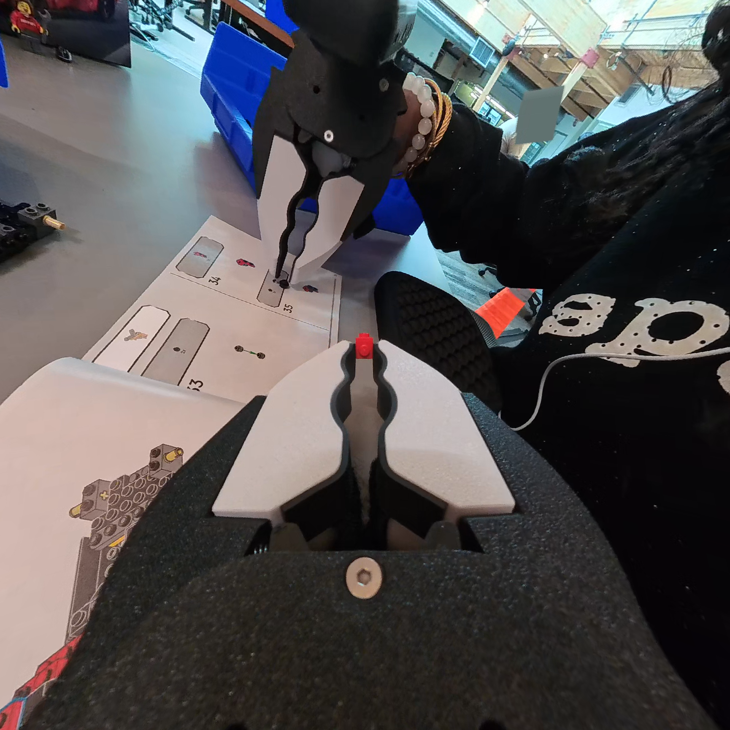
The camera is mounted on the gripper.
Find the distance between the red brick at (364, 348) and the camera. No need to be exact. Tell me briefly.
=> 13 cm.
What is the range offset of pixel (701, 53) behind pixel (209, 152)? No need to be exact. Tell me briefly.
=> by 351 cm
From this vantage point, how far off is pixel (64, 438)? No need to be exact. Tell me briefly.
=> About 11 cm.
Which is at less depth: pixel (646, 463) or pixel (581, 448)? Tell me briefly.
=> Pixel (646, 463) is the nearer one.
